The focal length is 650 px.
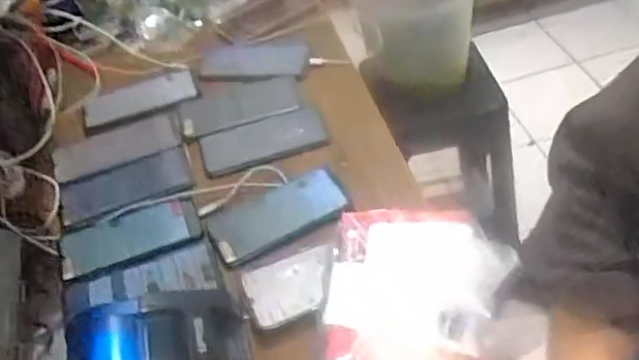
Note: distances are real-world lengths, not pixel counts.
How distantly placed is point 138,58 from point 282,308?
566 mm

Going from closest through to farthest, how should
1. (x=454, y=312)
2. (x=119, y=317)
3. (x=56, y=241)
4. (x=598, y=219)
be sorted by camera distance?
1. (x=598, y=219)
2. (x=454, y=312)
3. (x=119, y=317)
4. (x=56, y=241)

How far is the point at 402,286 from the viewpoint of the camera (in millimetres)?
508

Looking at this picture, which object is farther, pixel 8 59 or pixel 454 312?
pixel 8 59

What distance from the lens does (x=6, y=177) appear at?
80.9cm

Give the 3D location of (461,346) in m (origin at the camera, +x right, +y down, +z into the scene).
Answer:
(0.101, 0.118, 0.464)

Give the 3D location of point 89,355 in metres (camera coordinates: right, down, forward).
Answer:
(-0.196, 0.150, 0.557)

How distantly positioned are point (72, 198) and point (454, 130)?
806 mm

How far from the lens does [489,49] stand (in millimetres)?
2476

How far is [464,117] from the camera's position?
1.325 meters

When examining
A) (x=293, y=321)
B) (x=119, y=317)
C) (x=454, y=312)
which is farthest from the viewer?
(x=293, y=321)

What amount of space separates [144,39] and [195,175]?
376mm

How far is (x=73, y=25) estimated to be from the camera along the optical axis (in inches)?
42.11

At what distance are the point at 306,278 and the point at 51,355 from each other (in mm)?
280

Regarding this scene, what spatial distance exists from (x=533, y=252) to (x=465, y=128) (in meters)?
0.982

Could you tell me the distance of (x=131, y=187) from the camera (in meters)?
0.813

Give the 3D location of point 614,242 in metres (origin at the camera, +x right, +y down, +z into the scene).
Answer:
(0.158, 0.033, 0.349)

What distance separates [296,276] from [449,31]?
0.833 metres

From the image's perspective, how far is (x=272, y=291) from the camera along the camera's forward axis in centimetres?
65.8

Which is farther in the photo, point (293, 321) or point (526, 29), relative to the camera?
point (526, 29)

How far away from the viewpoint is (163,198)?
0.795 meters

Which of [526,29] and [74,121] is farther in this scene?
[526,29]

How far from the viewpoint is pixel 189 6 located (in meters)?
1.117
